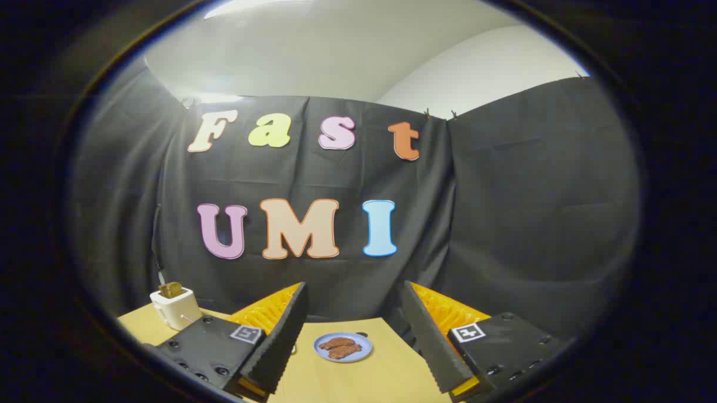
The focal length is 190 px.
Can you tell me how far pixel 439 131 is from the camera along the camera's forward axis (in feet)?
3.373

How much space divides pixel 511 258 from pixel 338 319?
2.790ft

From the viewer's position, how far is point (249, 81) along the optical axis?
157.6 centimetres

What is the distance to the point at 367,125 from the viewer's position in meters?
0.984

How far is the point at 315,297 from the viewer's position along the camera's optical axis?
0.801 metres

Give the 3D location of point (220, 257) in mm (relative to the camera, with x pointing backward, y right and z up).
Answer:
(-775, -715, -322)

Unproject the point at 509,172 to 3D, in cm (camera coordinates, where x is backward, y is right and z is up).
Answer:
(-65.6, 66.1, 15.9)

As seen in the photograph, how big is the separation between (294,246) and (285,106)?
87.7 centimetres

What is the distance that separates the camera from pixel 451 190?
0.958 meters

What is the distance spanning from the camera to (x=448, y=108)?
1.071 metres

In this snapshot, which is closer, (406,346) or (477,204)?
(406,346)

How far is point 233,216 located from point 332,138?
67.4 centimetres

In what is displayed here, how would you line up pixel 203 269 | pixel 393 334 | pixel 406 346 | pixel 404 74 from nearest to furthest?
pixel 406 346 → pixel 393 334 → pixel 203 269 → pixel 404 74

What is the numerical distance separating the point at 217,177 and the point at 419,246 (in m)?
1.133

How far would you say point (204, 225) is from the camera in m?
0.794

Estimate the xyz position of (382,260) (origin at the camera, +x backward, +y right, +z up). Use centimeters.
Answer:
(-86.3, 11.0, -31.4)

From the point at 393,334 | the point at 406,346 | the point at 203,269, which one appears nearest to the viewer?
the point at 406,346

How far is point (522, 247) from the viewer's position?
549mm

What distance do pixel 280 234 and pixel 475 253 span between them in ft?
3.023

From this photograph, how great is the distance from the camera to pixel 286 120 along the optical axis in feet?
3.012

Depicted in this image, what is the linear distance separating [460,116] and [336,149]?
77.4 cm

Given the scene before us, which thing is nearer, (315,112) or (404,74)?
(315,112)

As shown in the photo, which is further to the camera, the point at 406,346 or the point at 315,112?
the point at 315,112
